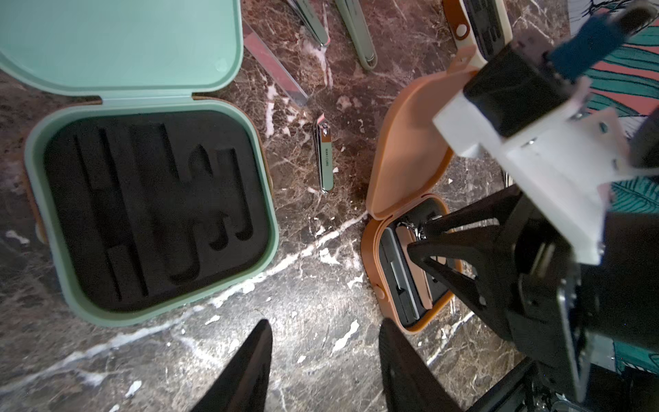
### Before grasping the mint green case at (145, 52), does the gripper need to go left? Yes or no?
Yes

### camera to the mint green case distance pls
Roughly 12 centimeters

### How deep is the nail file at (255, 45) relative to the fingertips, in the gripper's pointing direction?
Roughly 14 centimeters

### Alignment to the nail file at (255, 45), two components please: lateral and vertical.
5 centimeters left and 11 centimeters up

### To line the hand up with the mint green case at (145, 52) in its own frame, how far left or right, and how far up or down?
9 centimeters left and 10 centimeters up

